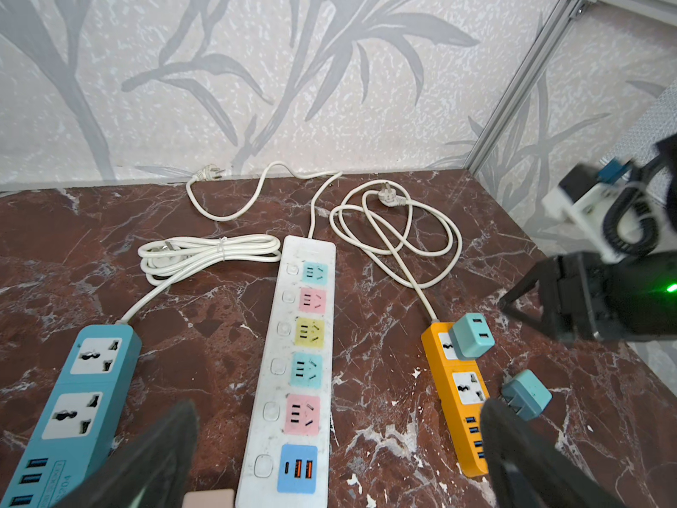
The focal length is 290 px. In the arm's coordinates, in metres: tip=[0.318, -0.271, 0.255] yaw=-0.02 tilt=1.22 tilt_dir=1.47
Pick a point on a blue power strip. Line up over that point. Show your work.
Blue power strip: at (72, 437)
Where the gripper would land: (279, 492)
Gap right in the picture ~ -0.178 m
Gap up in the picture ~ 0.033 m
Picture right, in the arm's axes = (cos(yaw), sin(yaw)) = (cos(-0.02), sin(-0.02)) = (1.000, -0.020)
Picture up, in the arm's axes = (-sin(yaw), cos(yaw)) = (0.020, 1.000)
Move = gap right * picture right + gap up * picture up = -0.178 * (1.000, -0.020) + 0.033 * (0.020, 1.000) = (-0.177, 0.037) m
Target = tip + move = (0.318, -0.271) + (-0.177, 0.037) = (0.141, -0.234) m
Length of the move = sqrt((-0.177)**2 + 0.037**2) = 0.181 m
Lined up before the move (within 0.02 m)? 0.181 >= 0.02, so no
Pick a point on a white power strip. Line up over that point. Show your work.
White power strip: at (284, 471)
Where the gripper would land: (279, 492)
Gap right in the picture ~ 0.003 m
Gap up in the picture ~ 0.015 m
Picture right, in the arm's axes = (cos(yaw), sin(yaw)) = (cos(-0.02), sin(-0.02)) = (1.000, -0.020)
Picture up, in the arm's axes = (-sin(yaw), cos(yaw)) = (0.020, 1.000)
Move = gap right * picture right + gap up * picture up = 0.003 * (1.000, -0.020) + 0.015 * (0.020, 1.000) = (0.003, 0.015) m
Target = tip + move = (0.318, -0.271) + (0.003, 0.015) = (0.321, -0.256) m
Length of the move = sqrt(0.003**2 + 0.015**2) = 0.015 m
Lined up before the move (within 0.02 m)? 0.015 < 0.02, so yes
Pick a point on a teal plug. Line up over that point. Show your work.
Teal plug: at (527, 397)
Where the gripper would land: (279, 492)
Gap right in the picture ~ 0.297 m
Gap up in the picture ~ 0.091 m
Picture right, in the arm's axes = (cos(yaw), sin(yaw)) = (cos(-0.02), sin(-0.02)) = (1.000, -0.020)
Picture up, in the arm's axes = (-sin(yaw), cos(yaw)) = (0.020, 1.000)
Move = gap right * picture right + gap up * picture up = 0.297 * (1.000, -0.020) + 0.091 * (0.020, 1.000) = (0.299, 0.085) m
Target = tip + move = (0.318, -0.271) + (0.299, 0.085) = (0.617, -0.186) m
Length of the move = sqrt(0.299**2 + 0.085**2) = 0.311 m
Lined up before the move (within 0.02 m)? 0.311 >= 0.02, so no
